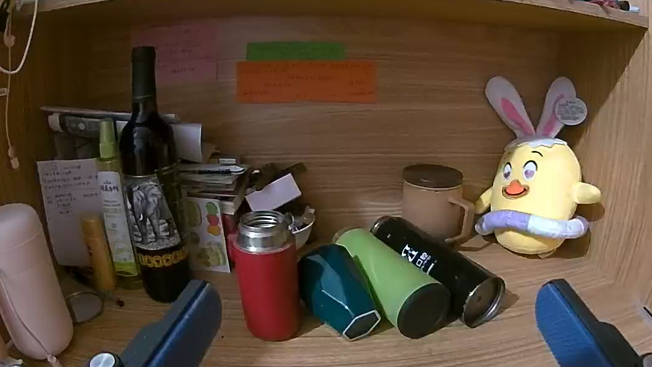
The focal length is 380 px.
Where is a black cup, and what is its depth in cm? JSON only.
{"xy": [438, 270], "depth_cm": 41.2}
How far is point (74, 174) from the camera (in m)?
0.356
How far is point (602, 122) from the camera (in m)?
0.495
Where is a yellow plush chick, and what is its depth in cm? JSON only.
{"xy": [537, 202], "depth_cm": 49.8}
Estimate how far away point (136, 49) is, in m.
0.330
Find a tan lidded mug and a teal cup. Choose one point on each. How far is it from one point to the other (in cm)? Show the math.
Tan lidded mug: at (433, 202), depth ~ 53.0 cm
Teal cup: at (339, 300), depth ~ 35.8 cm
Difference across the image ~ 14.4 cm
Depth difference = 53.0 - 35.8 = 17.2 cm
Distance = sqrt(difference across the image**2 + depth difference**2) = sqrt(14.4**2 + 17.2**2) = 22.4 cm
